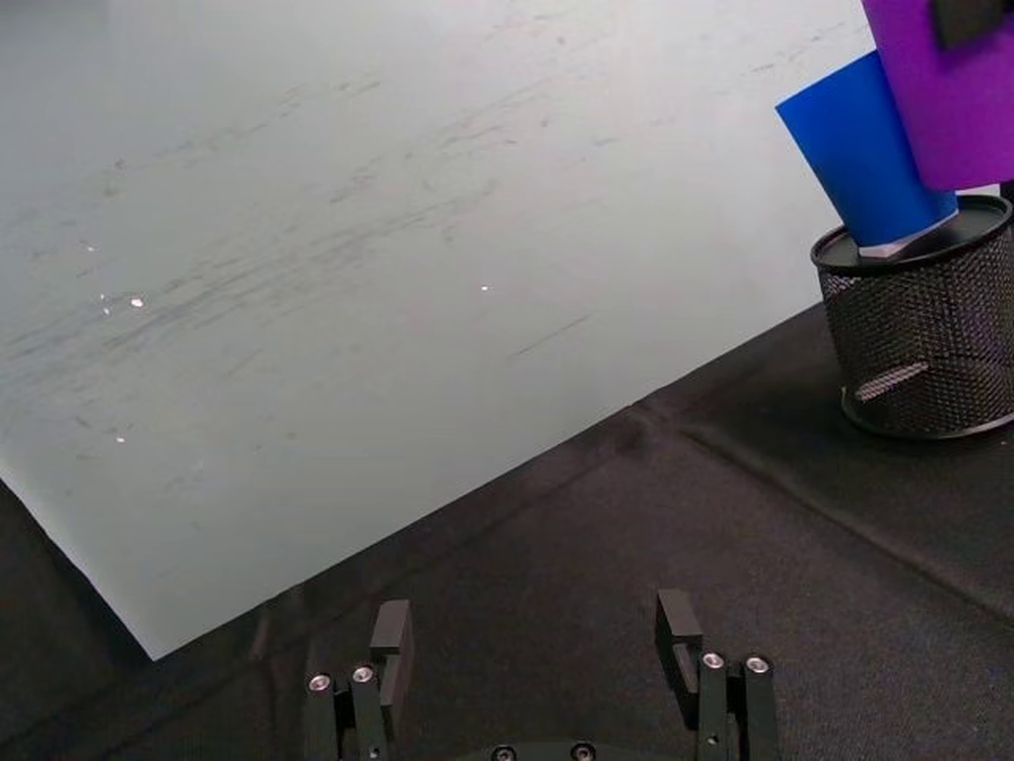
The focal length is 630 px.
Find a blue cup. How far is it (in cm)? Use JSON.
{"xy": [864, 152], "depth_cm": 27.1}
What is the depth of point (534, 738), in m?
0.258
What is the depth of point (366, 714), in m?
0.138
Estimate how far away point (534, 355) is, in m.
0.749
